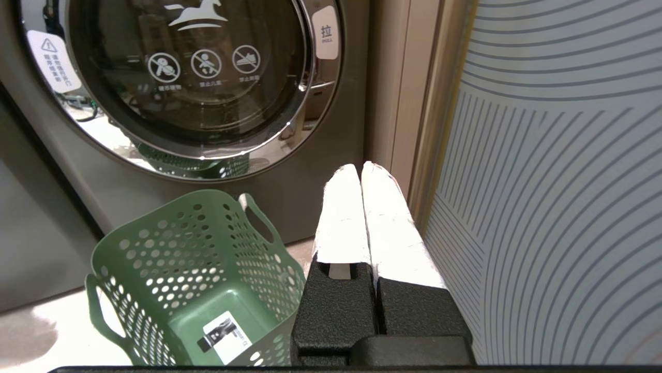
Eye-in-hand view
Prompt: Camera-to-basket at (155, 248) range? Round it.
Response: 71 cm.

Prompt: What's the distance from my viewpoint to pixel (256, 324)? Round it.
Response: 79 cm or so.

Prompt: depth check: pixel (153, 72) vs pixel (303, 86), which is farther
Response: The farther one is pixel (303, 86).

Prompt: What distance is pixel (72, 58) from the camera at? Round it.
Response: I'd estimate 54 cm.

